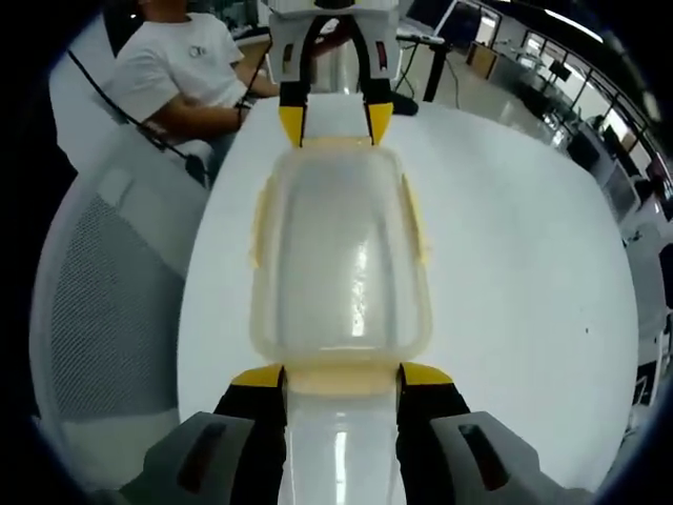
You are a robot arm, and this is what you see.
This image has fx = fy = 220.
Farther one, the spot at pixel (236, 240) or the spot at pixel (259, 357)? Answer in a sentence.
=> Seen from the camera, of the spot at pixel (236, 240) and the spot at pixel (259, 357) the further one is the spot at pixel (236, 240).
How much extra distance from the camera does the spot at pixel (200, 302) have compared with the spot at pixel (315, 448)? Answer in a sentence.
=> The distance from the camera to the spot at pixel (200, 302) exceeds that to the spot at pixel (315, 448) by 0.052 meters.
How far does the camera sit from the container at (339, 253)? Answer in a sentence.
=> The image puts the container at (339, 253) at a depth of 0.191 meters.
